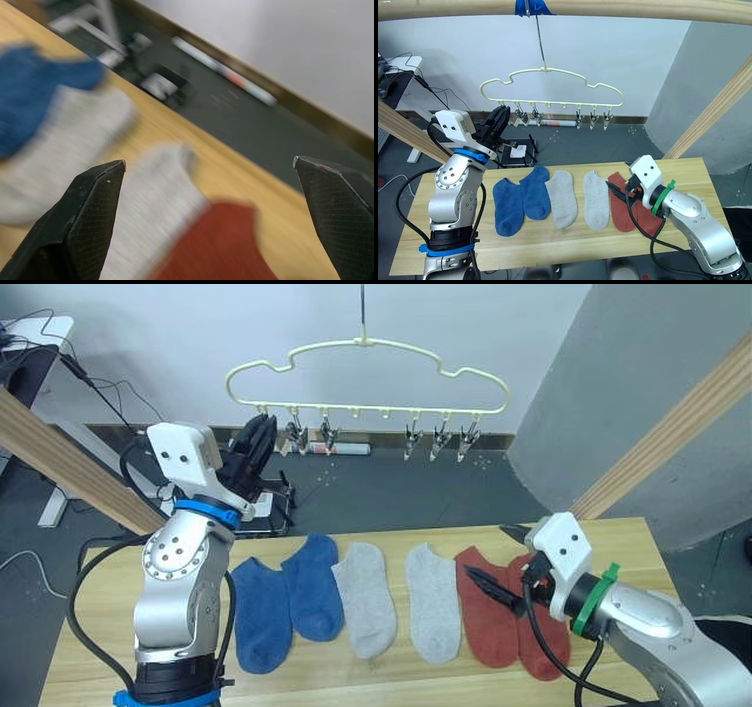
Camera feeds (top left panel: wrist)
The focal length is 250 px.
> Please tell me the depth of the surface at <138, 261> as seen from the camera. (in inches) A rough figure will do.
8 in.
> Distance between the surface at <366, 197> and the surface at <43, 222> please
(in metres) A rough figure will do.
0.09 m.
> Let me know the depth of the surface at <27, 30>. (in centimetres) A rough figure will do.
37 cm.
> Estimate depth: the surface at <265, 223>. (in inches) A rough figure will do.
9 in.
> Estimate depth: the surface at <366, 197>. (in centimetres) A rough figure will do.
6 cm.
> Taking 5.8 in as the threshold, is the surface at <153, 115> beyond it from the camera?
Yes.
